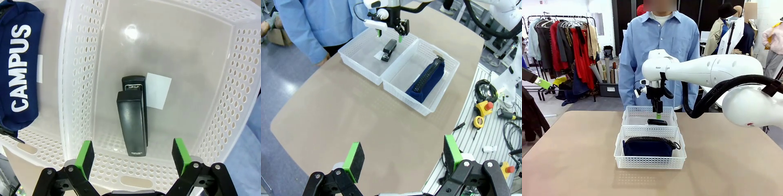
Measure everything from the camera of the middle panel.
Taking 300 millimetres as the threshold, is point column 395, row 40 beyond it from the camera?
Yes.

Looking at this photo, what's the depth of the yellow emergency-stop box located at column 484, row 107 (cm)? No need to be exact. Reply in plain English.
From the lens, the yellow emergency-stop box located at column 484, row 107 is about 68 centimetres away.

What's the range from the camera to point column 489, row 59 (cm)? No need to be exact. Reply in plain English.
The estimated depth of point column 489, row 59 from the camera is 201 centimetres.

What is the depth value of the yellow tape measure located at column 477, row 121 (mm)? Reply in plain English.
The yellow tape measure located at column 477, row 121 appears at a camera distance of 670 millimetres.

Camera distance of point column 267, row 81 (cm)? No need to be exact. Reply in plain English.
Point column 267, row 81 sits 147 centimetres from the camera.

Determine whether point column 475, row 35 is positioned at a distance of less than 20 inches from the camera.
No.

